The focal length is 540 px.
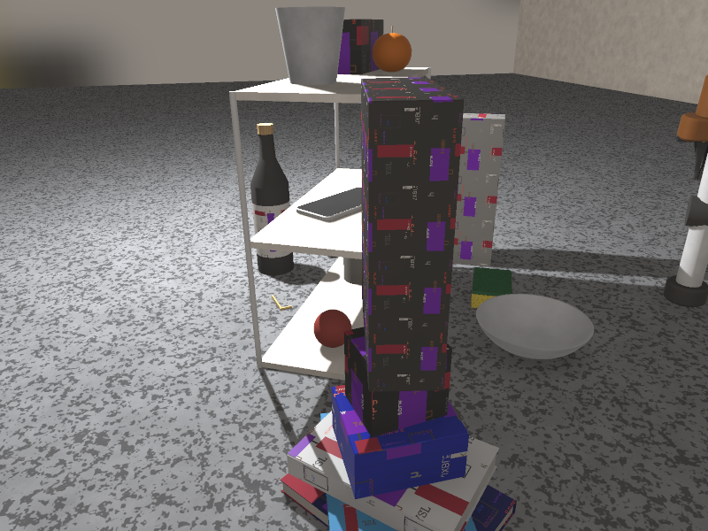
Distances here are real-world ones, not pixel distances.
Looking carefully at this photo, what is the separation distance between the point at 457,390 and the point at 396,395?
302mm

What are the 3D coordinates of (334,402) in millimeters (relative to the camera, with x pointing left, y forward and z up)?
(21, 553, -141)

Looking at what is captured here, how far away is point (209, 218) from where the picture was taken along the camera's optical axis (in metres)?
1.449

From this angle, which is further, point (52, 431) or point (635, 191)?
point (635, 191)

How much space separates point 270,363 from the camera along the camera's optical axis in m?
0.807

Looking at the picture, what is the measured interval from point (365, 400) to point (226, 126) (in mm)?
2535

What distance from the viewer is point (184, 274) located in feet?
3.676

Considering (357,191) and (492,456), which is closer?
(492,456)

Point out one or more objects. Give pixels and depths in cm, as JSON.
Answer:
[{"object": "bottle", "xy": [269, 201], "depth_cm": 104.7}, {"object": "box", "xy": [408, 228], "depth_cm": 37.1}, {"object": "phone", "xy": [334, 205], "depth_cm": 84.4}, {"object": "ball", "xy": [331, 327], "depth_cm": 80.9}]

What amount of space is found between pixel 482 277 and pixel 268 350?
0.429 m

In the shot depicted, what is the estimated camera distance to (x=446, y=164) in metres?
0.353

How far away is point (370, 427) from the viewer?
1.602ft

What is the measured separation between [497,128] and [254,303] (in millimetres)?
581

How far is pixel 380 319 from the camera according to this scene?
400 mm

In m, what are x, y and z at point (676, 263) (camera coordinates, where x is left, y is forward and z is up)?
(-0.689, 1.145, 0.005)

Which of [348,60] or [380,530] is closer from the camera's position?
[380,530]

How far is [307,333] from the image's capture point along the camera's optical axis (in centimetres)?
88.4

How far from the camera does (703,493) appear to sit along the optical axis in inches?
23.14
